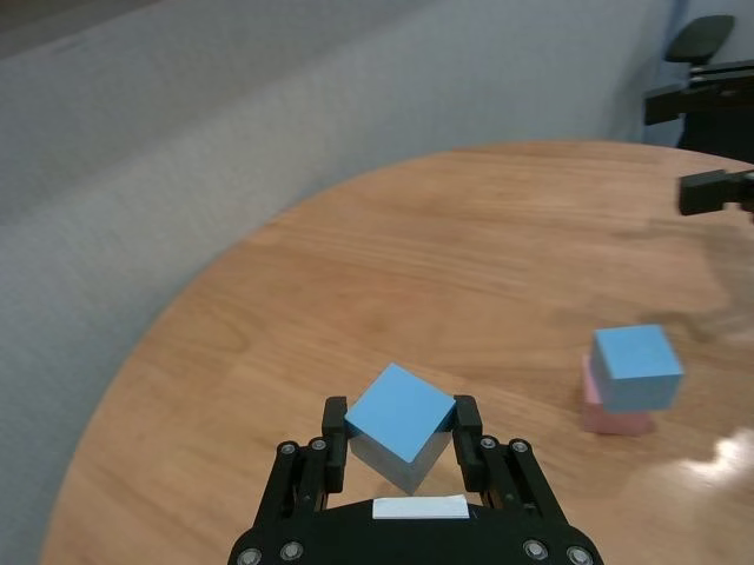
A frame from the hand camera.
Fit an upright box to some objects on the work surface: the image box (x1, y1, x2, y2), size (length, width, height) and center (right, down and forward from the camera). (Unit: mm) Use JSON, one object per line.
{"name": "pink cube", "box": [582, 355, 655, 436], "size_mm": [39, 22, 31], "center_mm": [125, 67, 244]}

